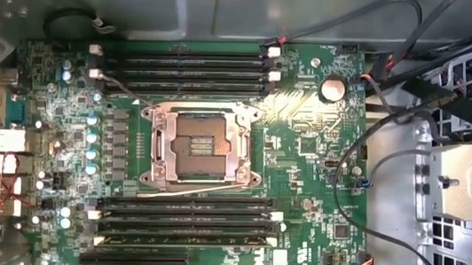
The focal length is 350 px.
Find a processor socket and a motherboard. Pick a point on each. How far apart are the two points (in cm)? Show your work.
Processor socket: pixel (200, 137), depth ≈ 29.8 cm
Motherboard: pixel (185, 157), depth ≈ 29.7 cm
Difference in the image plane ≈ 2.1 cm
Depth difference = 29.8 - 29.7 = 0.1 cm
Distance = √(difference in the image plane² + depth difference²) = √(2.1² + 0.1²) = 2.1 cm
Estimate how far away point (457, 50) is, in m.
0.289
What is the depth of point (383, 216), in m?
0.316
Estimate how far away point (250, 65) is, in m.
0.300
